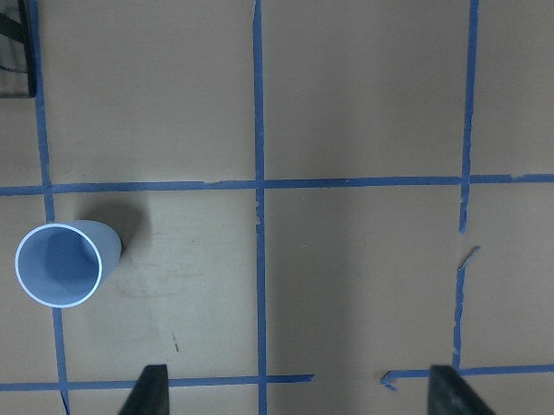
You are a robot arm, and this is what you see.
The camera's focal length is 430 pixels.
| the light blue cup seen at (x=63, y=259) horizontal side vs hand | Left |
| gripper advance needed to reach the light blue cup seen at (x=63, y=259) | 308mm |
